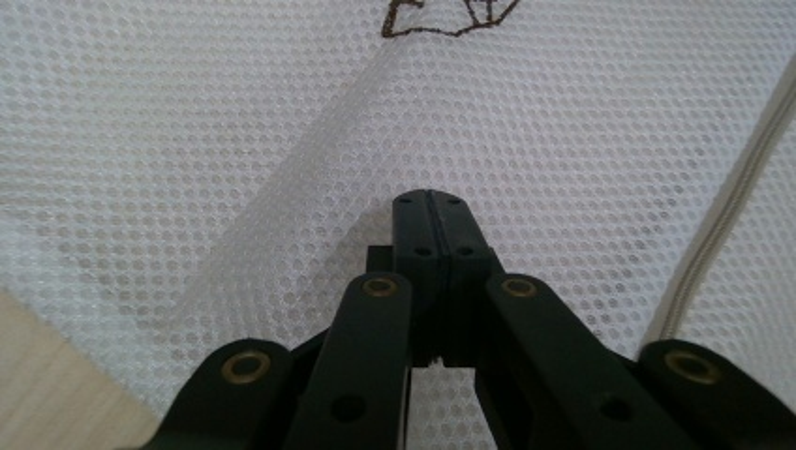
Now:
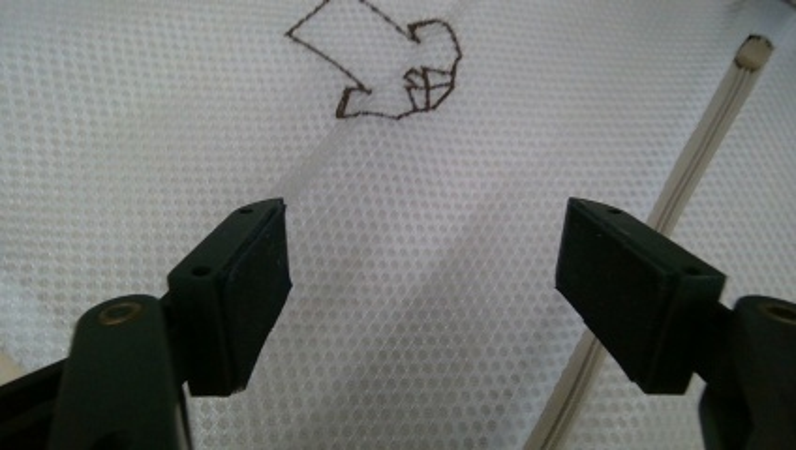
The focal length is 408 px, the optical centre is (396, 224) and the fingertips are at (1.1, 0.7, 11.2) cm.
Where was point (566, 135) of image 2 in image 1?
[649, 58]
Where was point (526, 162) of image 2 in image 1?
[604, 88]
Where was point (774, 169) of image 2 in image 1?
out of view
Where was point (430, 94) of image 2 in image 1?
[493, 7]
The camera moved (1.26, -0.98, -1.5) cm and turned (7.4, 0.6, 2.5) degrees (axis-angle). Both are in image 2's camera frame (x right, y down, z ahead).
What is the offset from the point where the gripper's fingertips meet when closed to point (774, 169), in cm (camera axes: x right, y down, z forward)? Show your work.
In image 1: out of view, so can't triangulate
Depth by eye: about 16.7 cm
Right of the camera: about 15.7 cm
Down from the camera: about -2.3 cm
From the fingertips = (right, down, depth) - fingertips = (15.7, -2.3, 16.7) - (1.1, 0.7, 11.2) = (14.6, -3.0, 5.5) cm
Is that point where the fingertips would close? no
